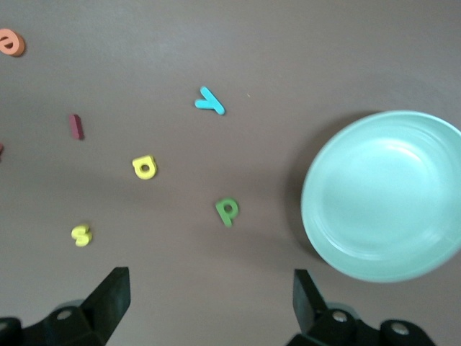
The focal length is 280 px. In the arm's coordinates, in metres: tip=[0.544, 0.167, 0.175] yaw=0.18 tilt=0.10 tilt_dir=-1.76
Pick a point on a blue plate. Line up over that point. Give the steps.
Blue plate: pixel (382, 197)
Going straight down, the gripper lands at: (227, 193)
Error right in the picture ~ 0.183 m
Error up in the picture ~ -0.006 m
Picture right, in the arm's axes = (cos(yaw), sin(yaw)) = (cos(0.18), sin(0.18)) = (0.984, 0.179)
Picture up, in the arm's axes = (-sin(yaw), cos(yaw)) = (-0.179, 0.984)
Move = error right * picture right + error up * picture up = 0.183 * (0.984, 0.179) + (-0.006) * (-0.179, 0.984) = (0.181, 0.027) m
New position = tip + move = (0.544, 0.167) + (0.181, 0.027) = (0.725, 0.194) m
Length of the move = sqrt(0.181**2 + 0.027**2) = 0.183 m
Lined up already (within 0.02 m)? 0.183 >= 0.02, so no
